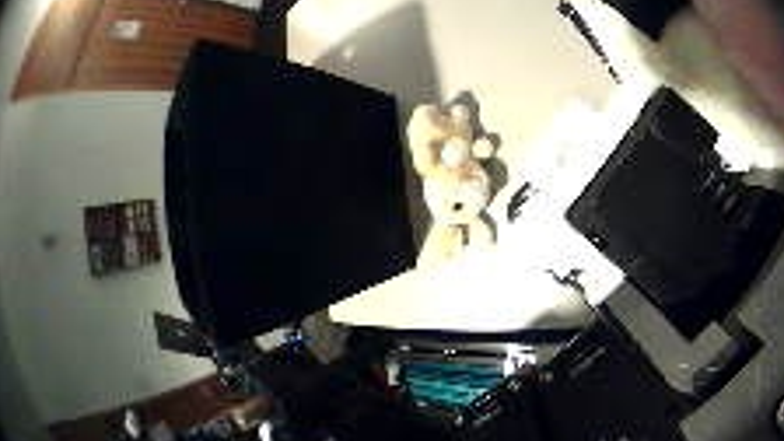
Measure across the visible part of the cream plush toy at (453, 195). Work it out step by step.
Physical span ≈ 16.8 cm
Opposite edges: (447, 111), (458, 251)
Span in the image = √((458 − 447)² + (251 − 111)²) = 140 px
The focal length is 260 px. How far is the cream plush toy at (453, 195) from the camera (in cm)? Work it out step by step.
Depth = focal length × physical span ÷ span in the image = 260 × 16.8 ÷ 140 = 31.2 cm
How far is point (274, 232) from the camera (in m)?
0.219
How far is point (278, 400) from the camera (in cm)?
64.5
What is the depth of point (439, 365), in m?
0.460
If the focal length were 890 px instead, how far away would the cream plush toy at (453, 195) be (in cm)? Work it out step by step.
Depth = focal length × physical span ÷ span in the image = 890 × 16.8 ÷ 140 = 106.8 cm
